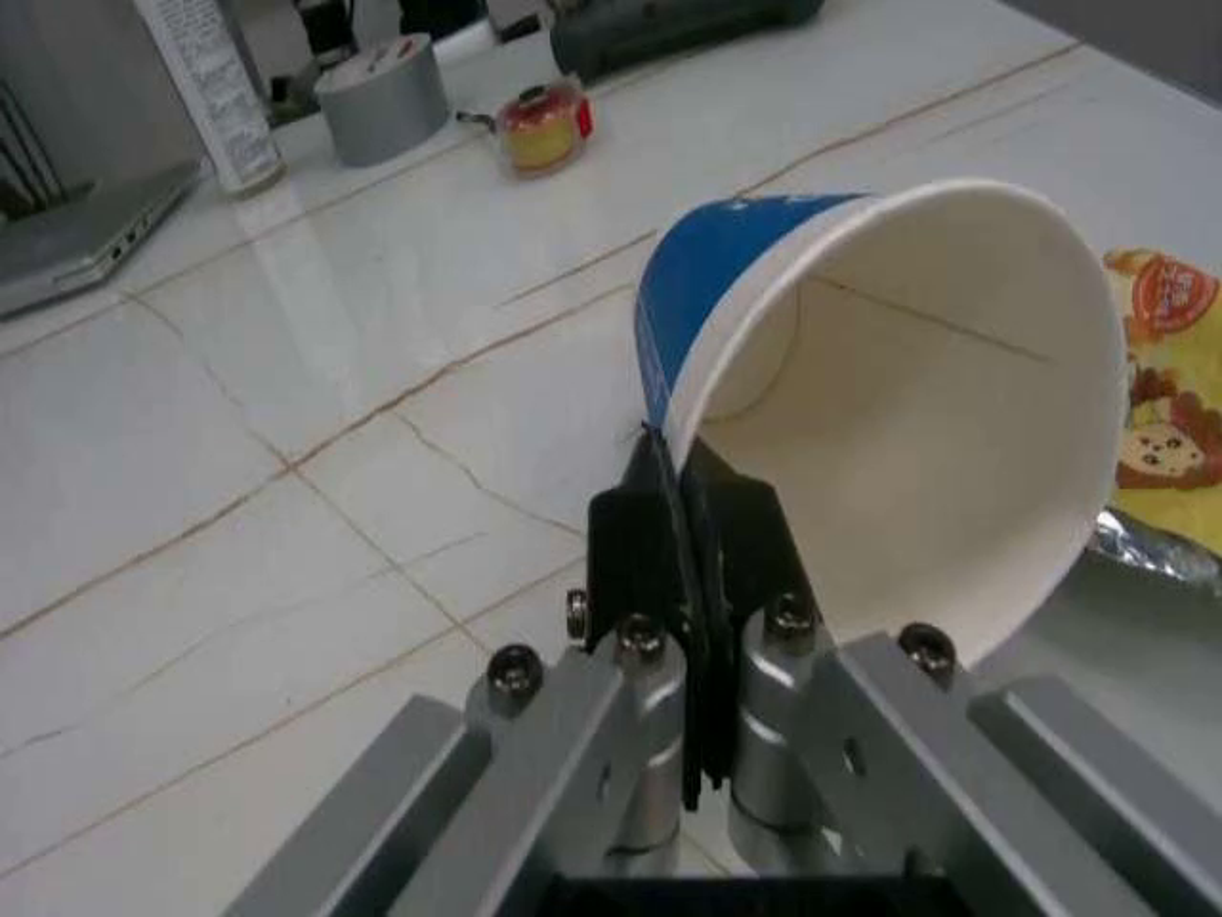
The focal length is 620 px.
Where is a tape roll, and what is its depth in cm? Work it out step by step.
Position in the image: (380, 96)
Opposite edges: (328, 123), (440, 78)
Apparent size = sqrt((440 - 328)^2 + (123 - 78)^2) = 121 px
Physical size ≈ 9.8 cm
Depth = focal length * physical size / apparent size = 620 * 9.8 / 121 = 50.2 cm
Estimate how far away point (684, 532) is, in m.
0.113
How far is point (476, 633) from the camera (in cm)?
20.0
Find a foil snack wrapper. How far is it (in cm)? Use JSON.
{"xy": [1161, 459], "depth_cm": 14.6}
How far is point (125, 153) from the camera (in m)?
2.219
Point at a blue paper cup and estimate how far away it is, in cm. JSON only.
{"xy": [869, 404], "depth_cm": 17.8}
